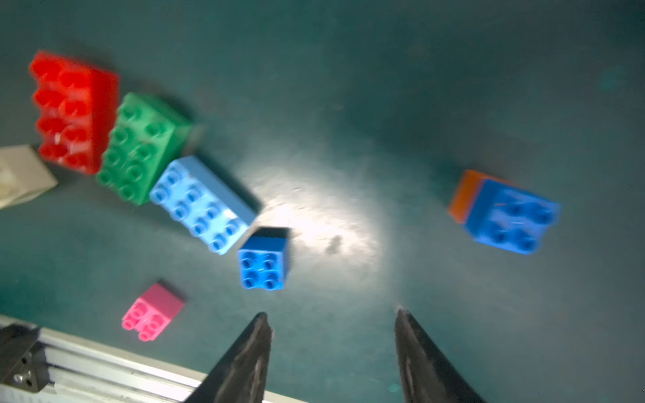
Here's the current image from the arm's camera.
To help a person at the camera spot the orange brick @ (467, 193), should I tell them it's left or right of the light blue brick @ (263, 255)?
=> Right
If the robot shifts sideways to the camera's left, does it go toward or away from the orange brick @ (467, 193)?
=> Away from
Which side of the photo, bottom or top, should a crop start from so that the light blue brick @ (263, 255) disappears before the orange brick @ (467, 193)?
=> Bottom
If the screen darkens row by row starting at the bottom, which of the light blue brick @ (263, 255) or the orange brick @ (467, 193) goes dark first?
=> The light blue brick
